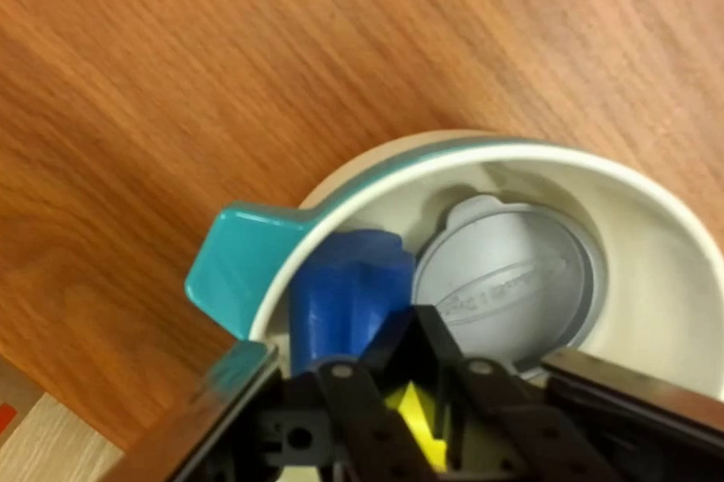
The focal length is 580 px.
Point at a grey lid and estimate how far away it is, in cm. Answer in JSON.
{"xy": [510, 277], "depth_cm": 19.7}
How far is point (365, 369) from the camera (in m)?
0.124
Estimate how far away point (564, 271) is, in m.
0.194
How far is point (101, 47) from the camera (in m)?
0.178
